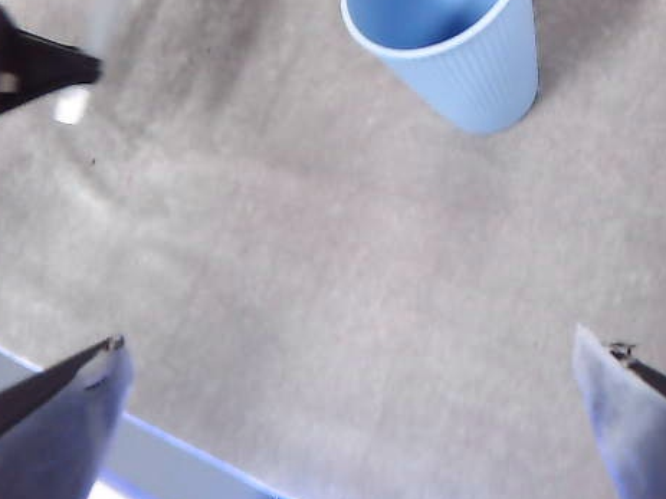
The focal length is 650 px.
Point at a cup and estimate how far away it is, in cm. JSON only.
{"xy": [446, 6], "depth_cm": 35.4}
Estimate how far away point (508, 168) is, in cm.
35.6
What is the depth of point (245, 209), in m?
0.422
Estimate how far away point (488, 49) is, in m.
0.276
